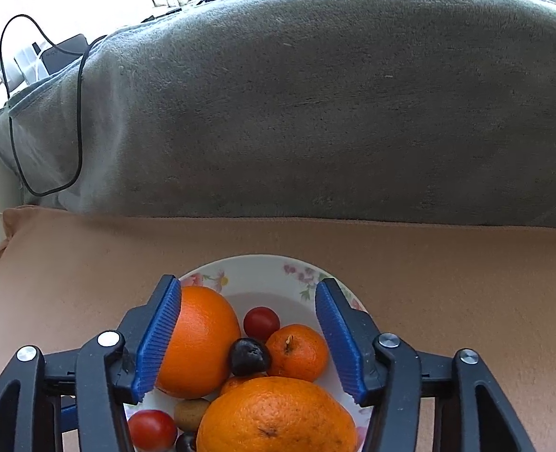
If you measured from the camera, would the point at [189, 246] or the point at [461, 317] be closer?
A: the point at [189, 246]
B: the point at [461, 317]
B
What is the distance between the camera and the point at [99, 160]?
A: 0.23 m
B: 0.16 m
A
Judging from the image, how far is the point at [346, 260] from the point at [189, 246]?
A: 0.29 m
B: 0.14 m
B
Distance between the point at [139, 8] and the point at [322, 223] please
A: 0.92 m
B: 2.78 m
C: 4.83 m
D: 1.59 m
A
If I'm looking through this camera, how far away is the point at [322, 223]?
A: 0.44 m
B: 0.13 m
C: 0.07 m
D: 0.24 m
D
closest to cam between the point at [168, 114] and the point at [346, 260]?
A: the point at [168, 114]
B: the point at [346, 260]
A
What depth does the camera see the point at [139, 8] at?
A: 0.16 m
B: 0.32 m
C: 0.65 m
C
